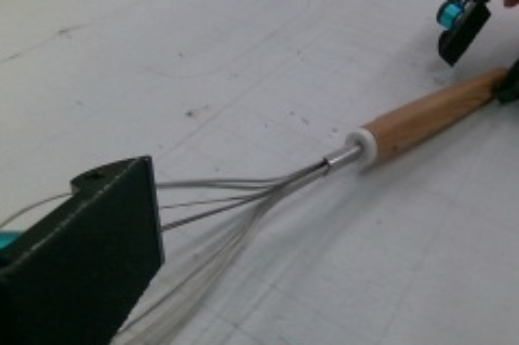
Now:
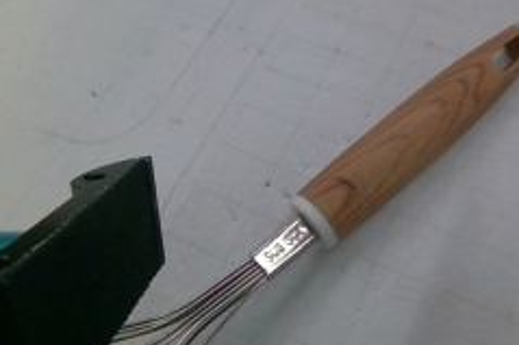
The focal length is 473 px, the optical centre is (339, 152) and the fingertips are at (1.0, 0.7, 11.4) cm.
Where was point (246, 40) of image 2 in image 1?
[289, 45]
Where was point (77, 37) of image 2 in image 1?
[175, 28]
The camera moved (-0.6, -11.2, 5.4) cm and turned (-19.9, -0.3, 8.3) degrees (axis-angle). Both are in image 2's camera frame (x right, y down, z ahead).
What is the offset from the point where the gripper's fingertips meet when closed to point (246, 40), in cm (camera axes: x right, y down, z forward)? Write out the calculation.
In image 1: (289, 45)
Lens distortion: small
With the camera's turn undone = (289, 45) rotated by (19.9, 0.3, -8.3) degrees = (254, -140)
Parallax in y = -140 − 40 = -180 px
Pixels from centre = -140 − 152 = -292 px
Depth = (focal length × move down − pixels from centre × move ahead) / parallax = (473 × (-11.2) − (-292) × 5.4) / (-180) = (-5297.6 − (-1576.8)) / (-180) = -3720.8 / (-180) = 20.7 cm
Right of the camera = (x − centre x) × depth / focal length = (246 − 339) × 20.7 / 473 = -4.1 cm
Down from the camera = (y − centre y) × depth / focal length = (40 − 152) × 20.7 / 473 = -4.9 cm
From the fingertips = (right, down, depth) − fingertips = (-4.1, -4.9, 20.7) − (1.0, 0.7, 11.4) = (-5.1, -5.6, 9.3) cm
If I closed now, would that point be between the fingertips? no
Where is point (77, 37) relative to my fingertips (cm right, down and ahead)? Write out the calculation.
In image 1: (175, 28)
Lens distortion: small
With the camera's turn undone = (175, 28) rotated by (19.9, 0.3, -8.3) degrees = (119, -141)
Parallax in y = -141 − 37 = -178 px
Pixels from centre = -141 − 152 = -293 px
Depth = (focal length × move down − pixels from centre × move ahead) / parallax = (473 × (-11.2) − (-293) × 5.4) / (-178) = (-5297.6 − (-1582.2)) / (-178) = -3715.4 / (-178) = 20.9 cm
Right of the camera = (x − centre x) × depth / focal length = (77 − 339) × 20.9 / 473 = -11.6 cm
Down from the camera = (y − centre y) × depth / focal length = (37 − 152) × 20.9 / 473 = -5.1 cm
From the fingertips = (right, down, depth) − fingertips = (-11.6, -5.1, 20.9) − (1.0, 0.7, 11.4) = (-12.6, -5.8, 9.5) cm
If I closed now, would that point be between the fingertips? no
